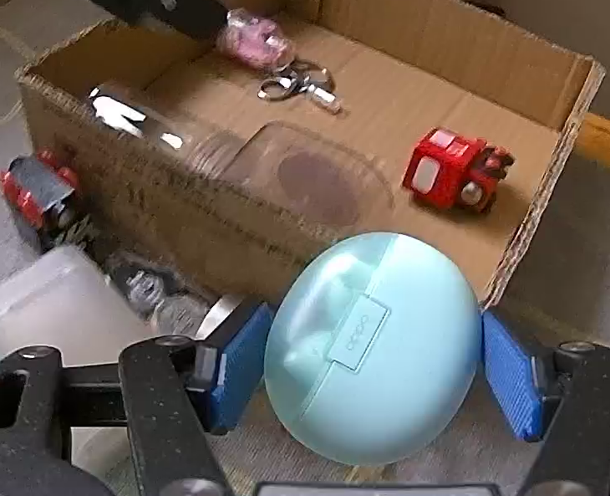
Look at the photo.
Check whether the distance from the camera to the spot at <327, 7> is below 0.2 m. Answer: No.
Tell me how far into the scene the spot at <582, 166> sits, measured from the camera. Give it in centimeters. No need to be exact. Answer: 41 cm.
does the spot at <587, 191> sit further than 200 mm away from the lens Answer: Yes.
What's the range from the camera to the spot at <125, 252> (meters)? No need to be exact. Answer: 0.31 m.
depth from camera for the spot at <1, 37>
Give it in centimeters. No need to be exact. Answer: 43 cm.
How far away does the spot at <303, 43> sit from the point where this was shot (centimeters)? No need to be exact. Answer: 44 cm.
